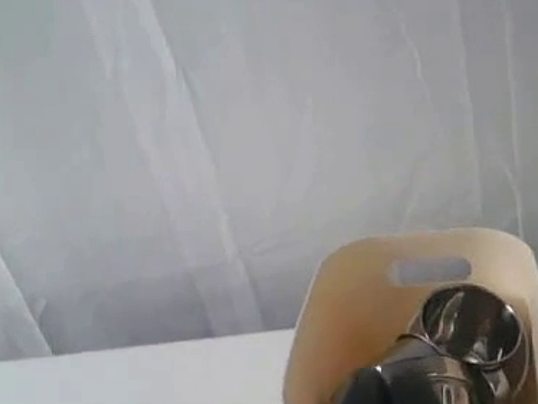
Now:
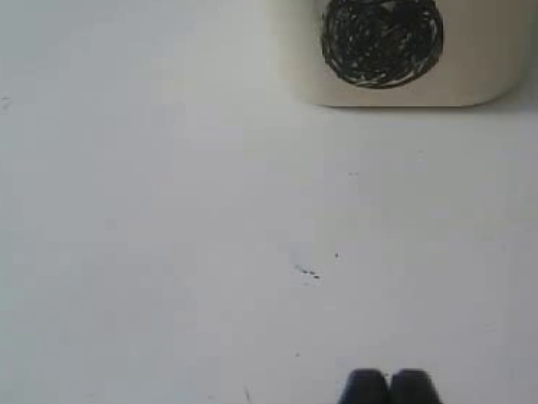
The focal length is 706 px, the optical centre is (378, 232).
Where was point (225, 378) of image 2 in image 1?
out of view
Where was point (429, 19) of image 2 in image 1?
out of view
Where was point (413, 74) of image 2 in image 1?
out of view
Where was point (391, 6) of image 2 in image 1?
out of view
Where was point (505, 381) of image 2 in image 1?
out of view
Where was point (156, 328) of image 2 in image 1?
out of view
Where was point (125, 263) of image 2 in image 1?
out of view
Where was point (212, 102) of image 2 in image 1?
out of view
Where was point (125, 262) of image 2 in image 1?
out of view
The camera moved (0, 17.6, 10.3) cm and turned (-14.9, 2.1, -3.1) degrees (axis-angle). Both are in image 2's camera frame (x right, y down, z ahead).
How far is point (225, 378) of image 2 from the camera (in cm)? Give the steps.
Match in image 1: out of view, so can't triangulate
Depth by eye ≈ 28.8 cm
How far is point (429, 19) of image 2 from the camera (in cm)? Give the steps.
Match in image 1: out of view, so can't triangulate
Depth by eye ≈ 37.2 cm
